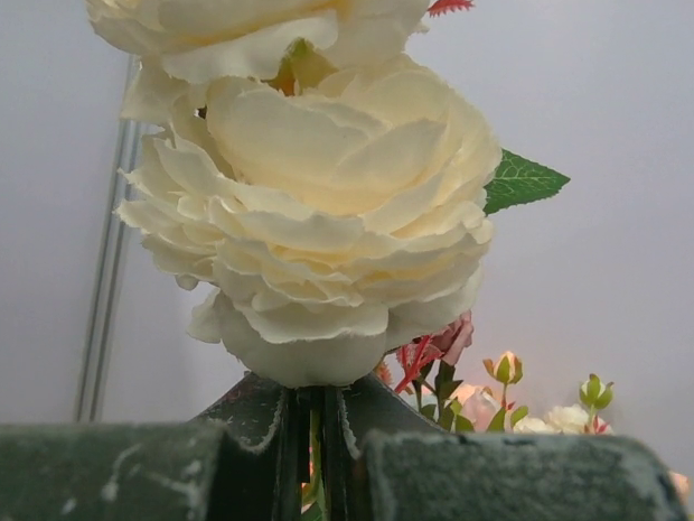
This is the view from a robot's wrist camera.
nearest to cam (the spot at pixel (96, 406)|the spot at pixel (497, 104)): spot at pixel (497, 104)
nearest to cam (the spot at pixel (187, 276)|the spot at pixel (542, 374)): spot at pixel (187, 276)
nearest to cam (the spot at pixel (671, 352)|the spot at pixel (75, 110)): spot at pixel (671, 352)
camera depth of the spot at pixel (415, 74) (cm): 8.4
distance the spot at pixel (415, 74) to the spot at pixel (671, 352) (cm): 48.0
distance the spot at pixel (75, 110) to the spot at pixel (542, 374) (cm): 73.8
